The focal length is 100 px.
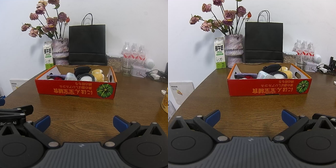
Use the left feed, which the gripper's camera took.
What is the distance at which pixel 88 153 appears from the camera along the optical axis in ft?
0.15

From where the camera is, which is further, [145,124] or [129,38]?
[129,38]

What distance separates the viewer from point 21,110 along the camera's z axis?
131mm

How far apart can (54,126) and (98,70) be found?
0.35 metres

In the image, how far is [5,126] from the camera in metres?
0.06

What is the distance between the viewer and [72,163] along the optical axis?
0.04m

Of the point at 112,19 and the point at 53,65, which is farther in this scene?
the point at 53,65

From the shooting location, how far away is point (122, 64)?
2.016ft

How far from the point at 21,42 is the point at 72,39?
654 millimetres

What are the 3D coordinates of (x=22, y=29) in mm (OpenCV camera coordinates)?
(-458, -433, 538)

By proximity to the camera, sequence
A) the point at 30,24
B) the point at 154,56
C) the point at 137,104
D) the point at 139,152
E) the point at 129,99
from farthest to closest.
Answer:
1. the point at 154,56
2. the point at 30,24
3. the point at 129,99
4. the point at 137,104
5. the point at 139,152

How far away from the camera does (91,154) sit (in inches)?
1.70

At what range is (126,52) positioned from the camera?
0.62m

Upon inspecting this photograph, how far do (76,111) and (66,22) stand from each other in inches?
19.26

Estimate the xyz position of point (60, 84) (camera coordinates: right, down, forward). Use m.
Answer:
(-0.089, 0.002, 0.360)

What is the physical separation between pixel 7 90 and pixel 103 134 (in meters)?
1.66

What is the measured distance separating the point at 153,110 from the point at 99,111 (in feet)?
0.71

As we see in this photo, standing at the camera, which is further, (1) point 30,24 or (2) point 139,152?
(1) point 30,24

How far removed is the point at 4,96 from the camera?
1261mm

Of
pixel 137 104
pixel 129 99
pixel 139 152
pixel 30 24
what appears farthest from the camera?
pixel 30 24

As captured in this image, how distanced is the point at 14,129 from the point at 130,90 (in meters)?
0.46

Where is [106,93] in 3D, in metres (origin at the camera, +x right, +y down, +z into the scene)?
(0.082, 0.035, 0.348)

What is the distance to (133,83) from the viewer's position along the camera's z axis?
489 mm
